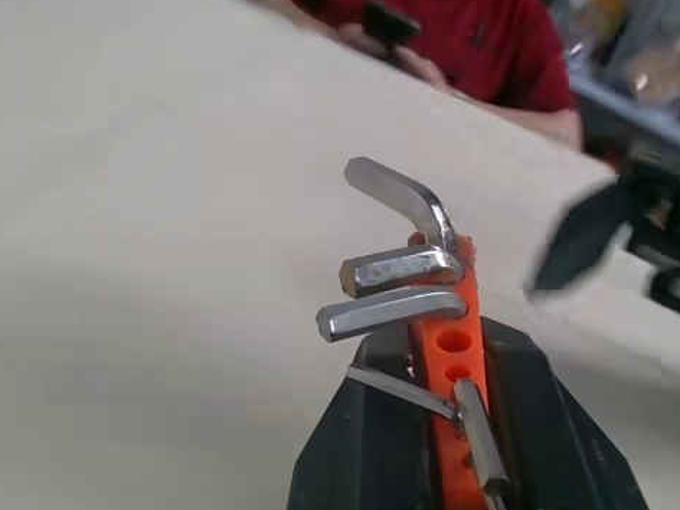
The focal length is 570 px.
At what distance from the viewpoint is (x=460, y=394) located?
0.223 feet

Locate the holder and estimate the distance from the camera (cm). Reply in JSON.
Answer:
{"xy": [444, 336], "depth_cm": 7.6}

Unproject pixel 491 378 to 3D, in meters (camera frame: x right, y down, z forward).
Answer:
(0.020, 0.016, 0.073)

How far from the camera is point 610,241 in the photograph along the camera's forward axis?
0.563ft

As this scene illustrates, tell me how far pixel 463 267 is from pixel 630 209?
12.6 cm

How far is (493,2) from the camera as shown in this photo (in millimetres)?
961

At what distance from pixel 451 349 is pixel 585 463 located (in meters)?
0.02

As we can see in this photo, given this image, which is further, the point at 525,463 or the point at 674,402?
the point at 674,402

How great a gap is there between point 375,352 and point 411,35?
2.548ft

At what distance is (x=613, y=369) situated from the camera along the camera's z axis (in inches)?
11.96

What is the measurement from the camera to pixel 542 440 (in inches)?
2.46

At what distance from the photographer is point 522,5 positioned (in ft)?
3.21

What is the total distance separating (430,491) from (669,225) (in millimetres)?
165

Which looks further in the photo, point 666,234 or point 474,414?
point 666,234

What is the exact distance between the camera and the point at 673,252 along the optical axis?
18.4 centimetres

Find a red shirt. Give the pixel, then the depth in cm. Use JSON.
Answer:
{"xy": [457, 23], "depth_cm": 94.7}

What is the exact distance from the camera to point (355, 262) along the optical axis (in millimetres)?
79

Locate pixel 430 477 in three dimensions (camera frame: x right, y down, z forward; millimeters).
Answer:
(10, 26, 63)
